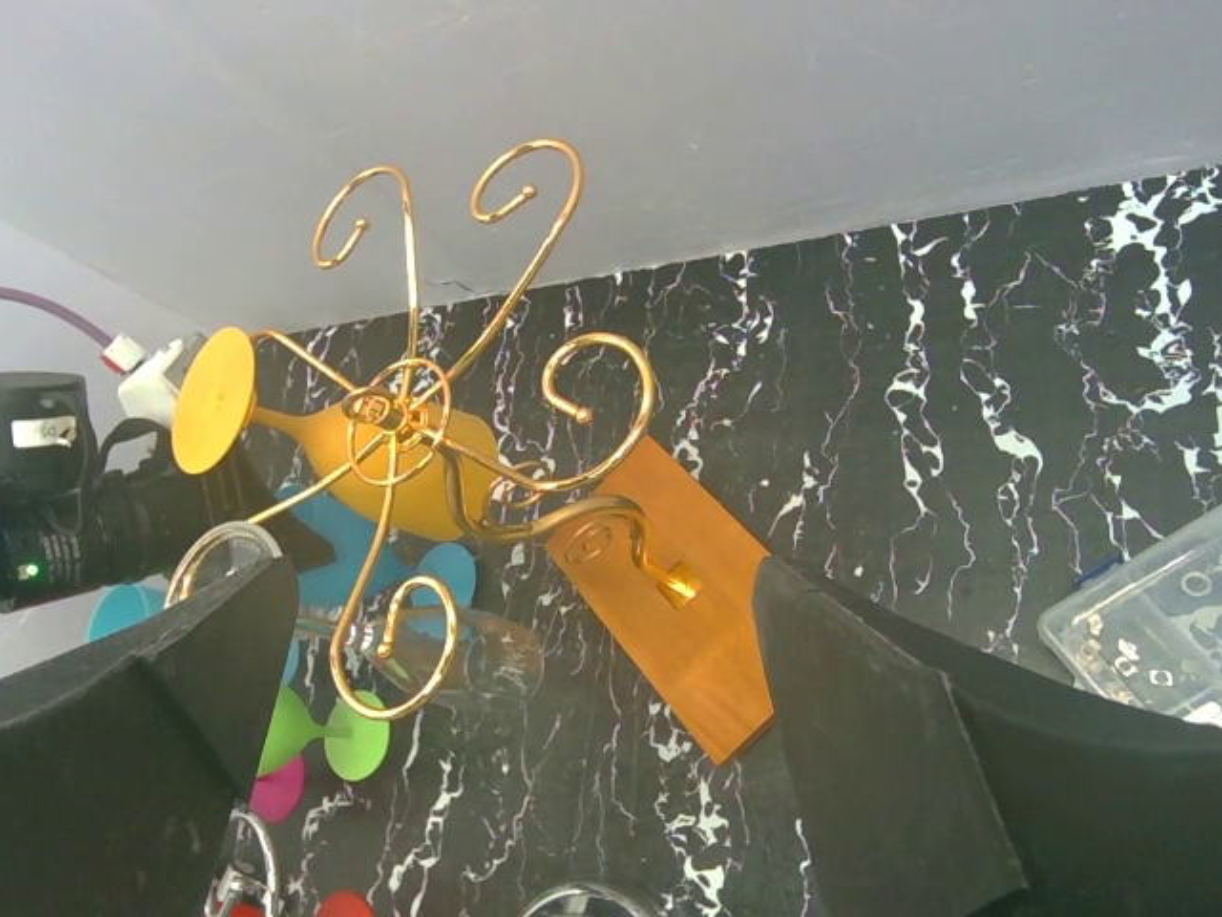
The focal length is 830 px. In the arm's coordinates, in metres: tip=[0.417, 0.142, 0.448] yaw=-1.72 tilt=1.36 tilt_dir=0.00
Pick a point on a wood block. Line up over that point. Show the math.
Wood block: pixel (686, 644)
Where the gripper would land: (933, 762)
Gap right in the picture ~ -0.137 m
Gap up in the picture ~ 0.084 m
Picture right, in the arm's axes = (cos(yaw), sin(yaw)) = (cos(-1.72), sin(-1.72)) = (-0.149, -0.989)
Picture up, in the arm's axes = (-sin(yaw), cos(yaw)) = (0.989, -0.149)
Move = gap right * picture right + gap up * picture up = -0.137 * (-0.149, -0.989) + 0.084 * (0.989, -0.149) = (0.103, 0.123) m
Target = tip + move = (0.417, 0.142) + (0.103, 0.123) = (0.520, 0.265) m
Length of the move = sqrt(0.103**2 + 0.123**2) = 0.160 m
Lined up already (within 0.02 m)? 0.160 >= 0.02, so no
